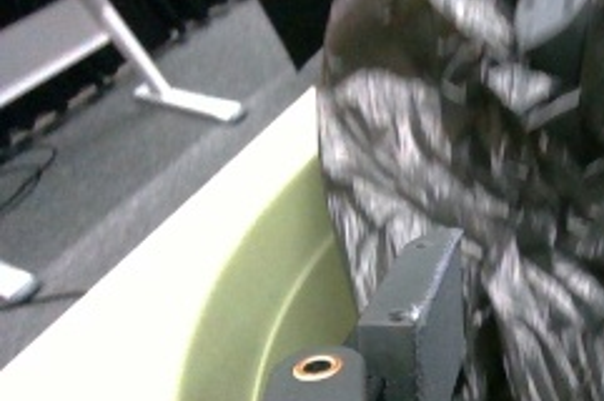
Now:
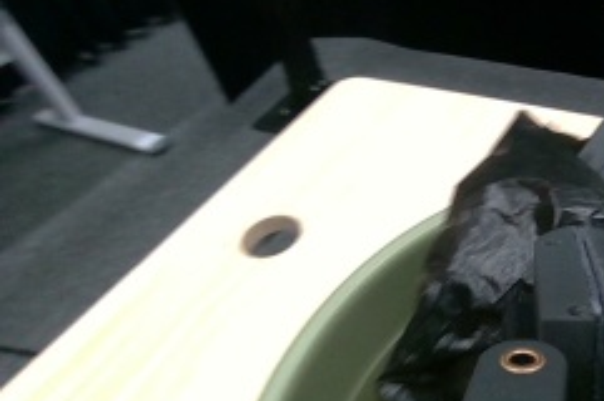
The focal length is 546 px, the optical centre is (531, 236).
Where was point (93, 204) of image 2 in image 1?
[182, 169]
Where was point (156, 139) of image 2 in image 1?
[235, 108]
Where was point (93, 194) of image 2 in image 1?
[182, 160]
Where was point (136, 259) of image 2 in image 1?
hidden
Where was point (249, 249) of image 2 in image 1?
hidden
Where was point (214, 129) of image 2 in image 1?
[285, 97]
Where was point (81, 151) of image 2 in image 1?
[171, 121]
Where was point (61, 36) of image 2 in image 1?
[153, 17]
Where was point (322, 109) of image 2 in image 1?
hidden
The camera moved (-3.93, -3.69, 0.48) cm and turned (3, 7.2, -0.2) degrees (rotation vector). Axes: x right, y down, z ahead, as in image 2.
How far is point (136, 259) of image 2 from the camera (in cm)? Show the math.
In image 1: hidden, so can't triangulate
Depth by eye ≈ 135.6 cm
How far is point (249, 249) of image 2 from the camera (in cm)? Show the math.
In image 1: hidden, so can't triangulate
Depth by eye ≈ 45.5 cm
